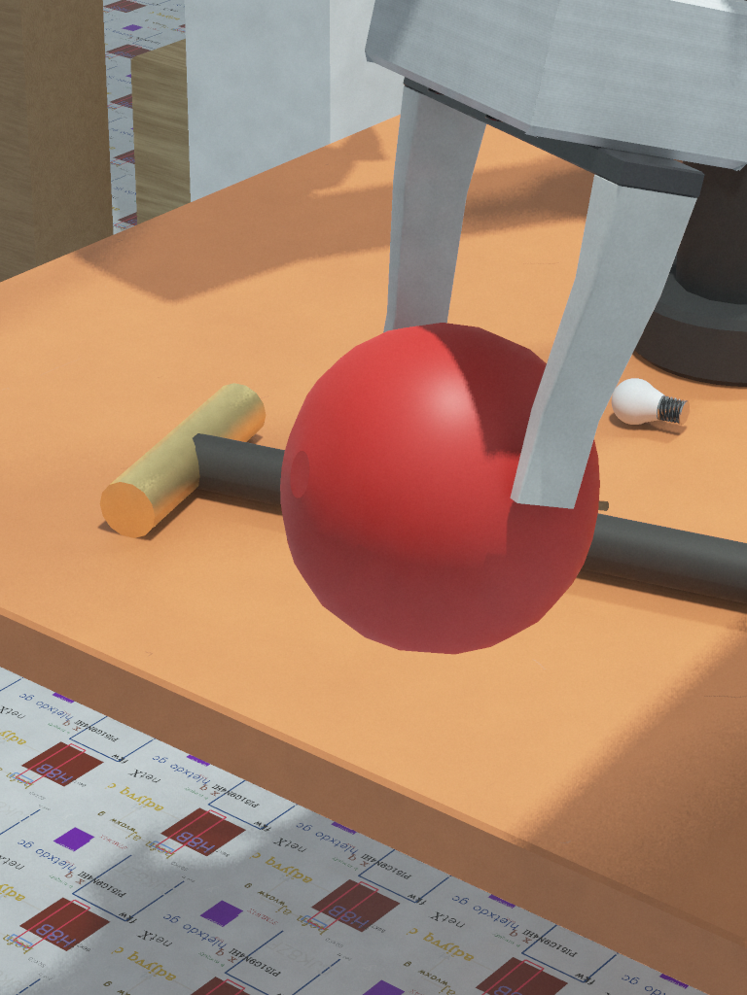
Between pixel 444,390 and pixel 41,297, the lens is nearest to pixel 444,390.
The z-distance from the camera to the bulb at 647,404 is 1.25 m.
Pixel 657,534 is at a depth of 1.11 m.
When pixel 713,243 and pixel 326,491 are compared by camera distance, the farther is pixel 713,243.
